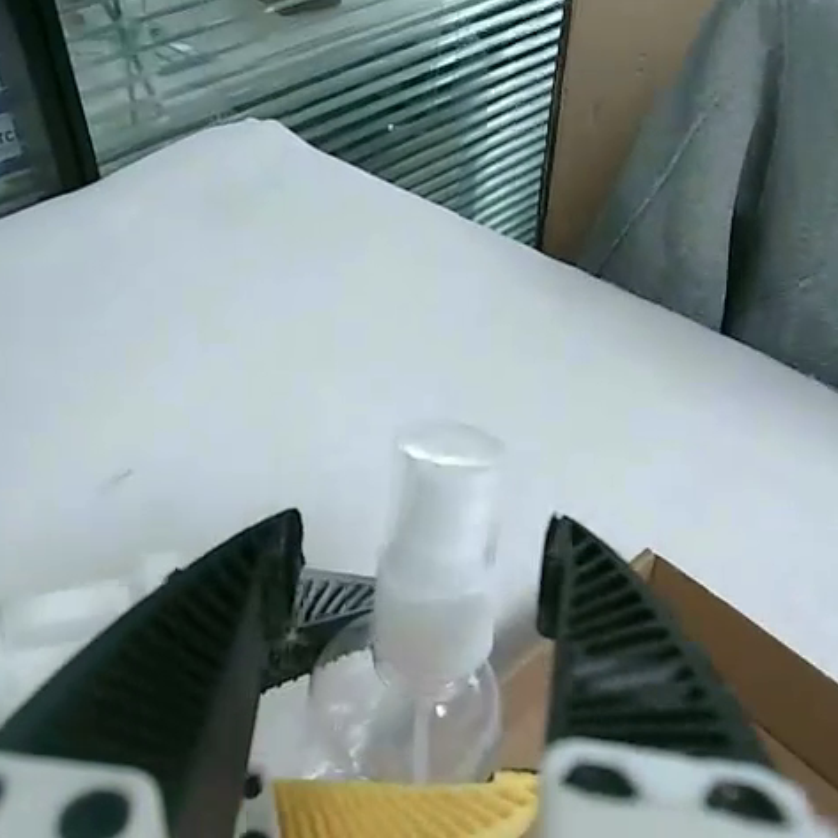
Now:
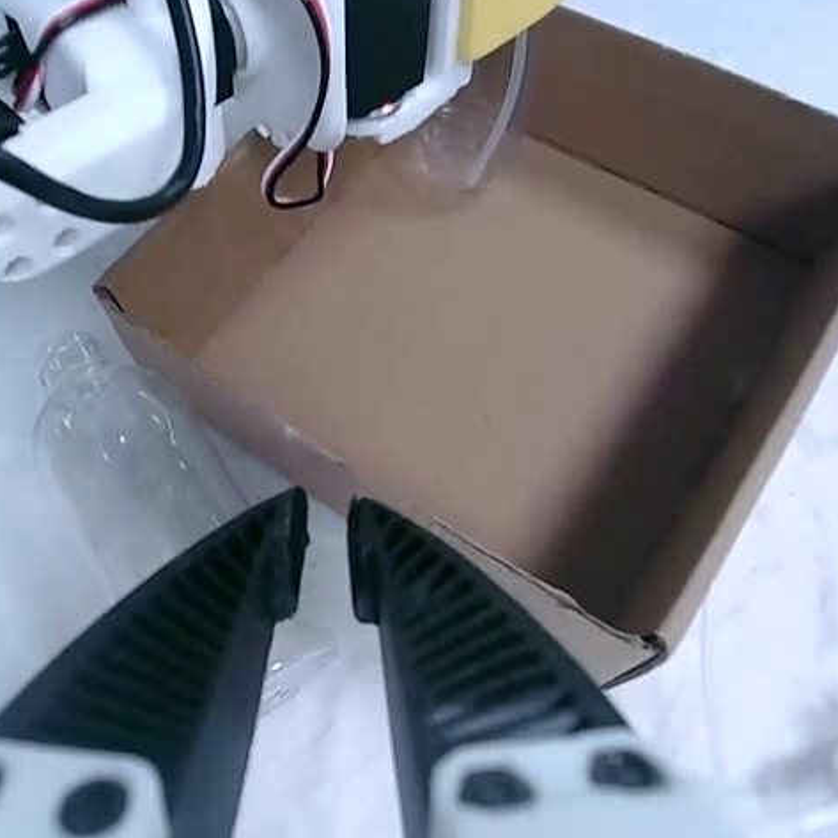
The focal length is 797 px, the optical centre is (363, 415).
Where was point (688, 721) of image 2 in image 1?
out of view
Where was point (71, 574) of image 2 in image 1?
out of view
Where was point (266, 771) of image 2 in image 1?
out of view
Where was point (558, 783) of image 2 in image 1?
on the gripper
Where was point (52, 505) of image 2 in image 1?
out of view
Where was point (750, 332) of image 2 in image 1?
out of view
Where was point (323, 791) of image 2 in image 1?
out of view
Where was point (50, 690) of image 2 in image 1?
on the gripper
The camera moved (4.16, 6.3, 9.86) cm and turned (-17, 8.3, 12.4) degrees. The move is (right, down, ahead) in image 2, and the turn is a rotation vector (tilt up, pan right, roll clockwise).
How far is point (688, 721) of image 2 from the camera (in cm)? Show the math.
Same point in image 1: out of view, so can't triangulate
Estimated depth ≈ 19.9 cm
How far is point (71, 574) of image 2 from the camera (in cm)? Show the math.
Same point in image 1: out of view, so can't triangulate
Estimated depth ≈ 22.4 cm
